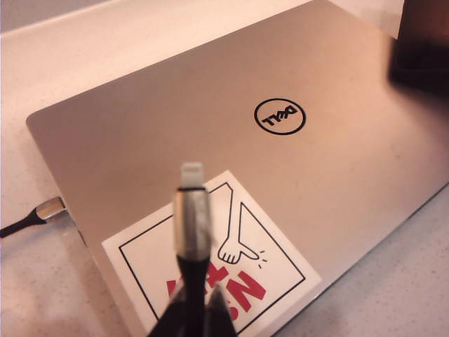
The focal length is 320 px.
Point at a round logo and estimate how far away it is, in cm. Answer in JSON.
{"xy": [279, 116], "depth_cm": 24.9}
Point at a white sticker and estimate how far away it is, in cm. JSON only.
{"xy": [264, 275], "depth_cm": 17.7}
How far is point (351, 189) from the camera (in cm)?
21.1
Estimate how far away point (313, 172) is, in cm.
21.8
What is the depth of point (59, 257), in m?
0.203
